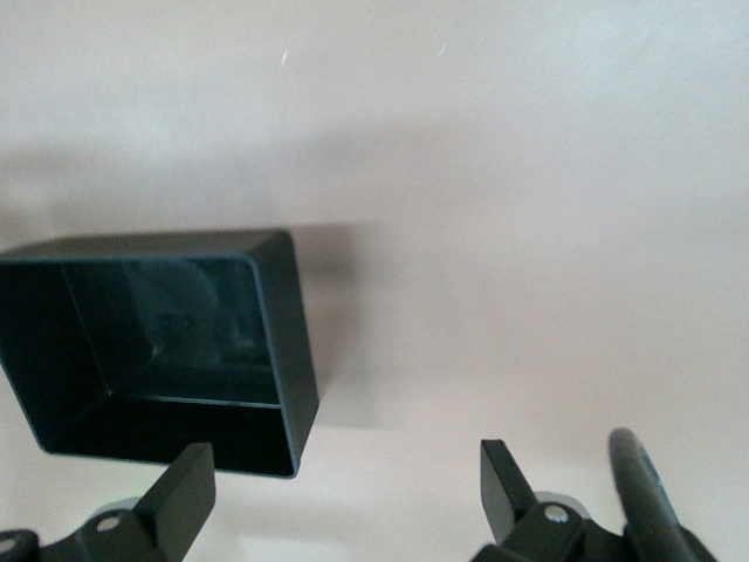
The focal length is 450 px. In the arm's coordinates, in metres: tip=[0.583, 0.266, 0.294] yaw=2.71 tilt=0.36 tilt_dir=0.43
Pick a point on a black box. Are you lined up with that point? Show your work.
Black box: pixel (149, 344)
Where the gripper would land: (437, 230)
Error right in the picture ≈ -0.319 m
Error up in the picture ≈ -0.141 m
Picture right, in the arm's axes = (cos(yaw), sin(yaw)) = (cos(2.71), sin(2.71)) = (-0.908, 0.418)
Picture up, in the arm's axes = (-sin(yaw), cos(yaw)) = (-0.418, -0.908)
Move = error right * picture right + error up * picture up = -0.319 * (-0.908, 0.418) + (-0.141) * (-0.418, -0.908) = (0.349, -0.005) m
Target = tip + move = (0.583, 0.266) + (0.349, -0.005) = (0.932, 0.261) m
Distance to move = sqrt(0.349^2 + (-0.005)^2) = 0.349 m
Lined up (within 0.02 m)? 0.349 >= 0.02, so no
